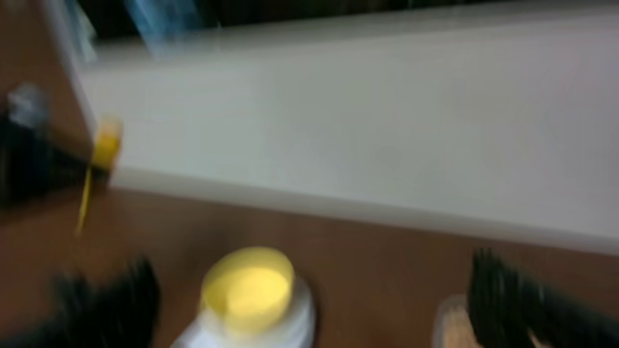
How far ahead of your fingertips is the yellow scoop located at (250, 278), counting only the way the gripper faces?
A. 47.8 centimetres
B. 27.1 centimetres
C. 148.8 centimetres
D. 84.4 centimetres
B
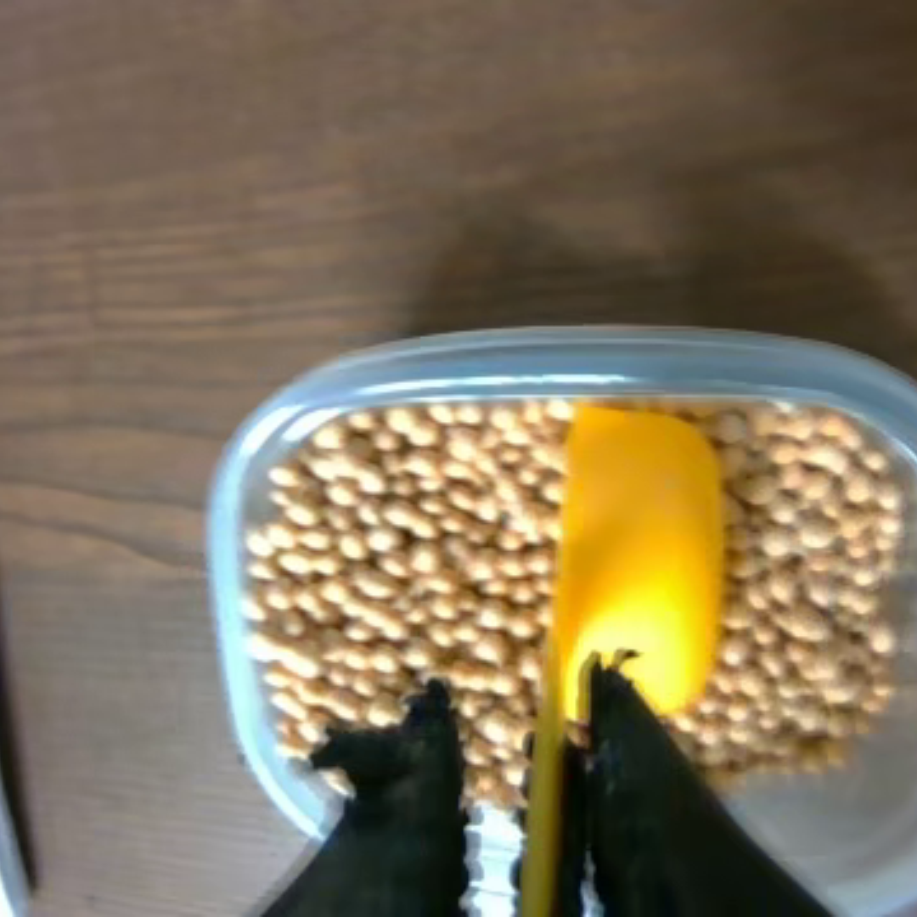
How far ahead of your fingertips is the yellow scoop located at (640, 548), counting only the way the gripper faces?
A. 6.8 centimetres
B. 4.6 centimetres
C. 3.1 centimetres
A
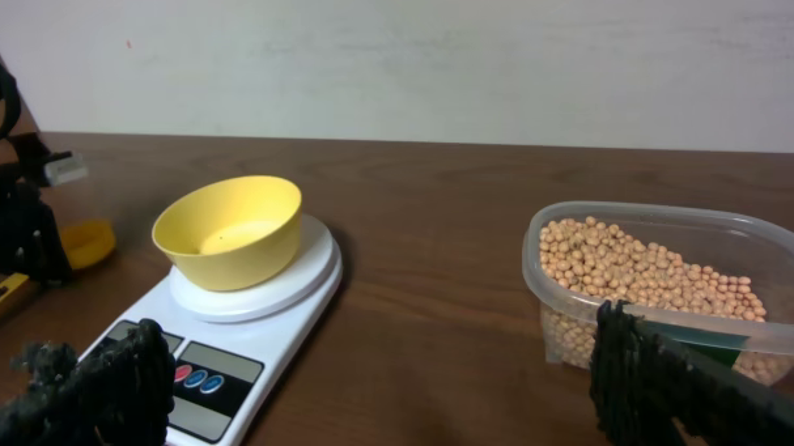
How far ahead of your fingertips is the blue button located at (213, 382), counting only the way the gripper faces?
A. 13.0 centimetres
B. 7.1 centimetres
A
